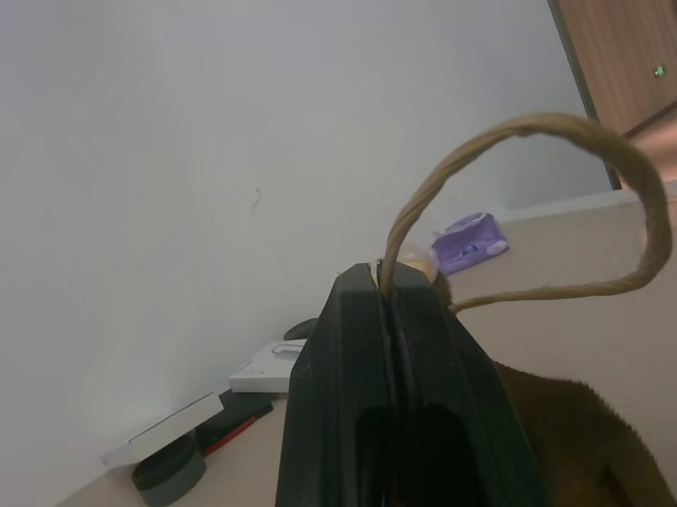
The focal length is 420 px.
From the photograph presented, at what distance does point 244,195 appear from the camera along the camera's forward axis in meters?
0.699

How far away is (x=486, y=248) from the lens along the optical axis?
0.688m

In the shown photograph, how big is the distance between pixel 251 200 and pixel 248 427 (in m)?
0.360

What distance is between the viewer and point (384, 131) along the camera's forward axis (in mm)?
821

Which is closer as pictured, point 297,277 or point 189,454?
point 189,454

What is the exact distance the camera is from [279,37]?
0.763 meters

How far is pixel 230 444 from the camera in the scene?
0.496 m

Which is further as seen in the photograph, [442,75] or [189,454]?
[442,75]

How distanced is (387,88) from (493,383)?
84.9 cm

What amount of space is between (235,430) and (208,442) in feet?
0.109

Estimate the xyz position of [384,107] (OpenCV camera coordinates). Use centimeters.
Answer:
(9.2, -29.4, 82.4)

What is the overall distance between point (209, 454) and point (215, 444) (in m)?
0.013

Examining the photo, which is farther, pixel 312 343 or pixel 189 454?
pixel 189 454

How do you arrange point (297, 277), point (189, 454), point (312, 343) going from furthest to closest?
point (297, 277)
point (189, 454)
point (312, 343)

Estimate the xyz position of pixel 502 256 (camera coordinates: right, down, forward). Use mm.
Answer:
(265, 0, 671)

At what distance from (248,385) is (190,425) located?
10.4cm

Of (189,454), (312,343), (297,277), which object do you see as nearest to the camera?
(312,343)

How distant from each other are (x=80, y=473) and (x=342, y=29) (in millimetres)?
847

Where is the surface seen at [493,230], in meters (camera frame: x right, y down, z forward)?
(0.262, -0.042, 0.705)

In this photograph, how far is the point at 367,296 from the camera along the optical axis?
0.249 feet

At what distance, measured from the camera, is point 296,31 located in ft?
2.536

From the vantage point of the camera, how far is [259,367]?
572mm

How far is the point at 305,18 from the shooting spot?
779 millimetres
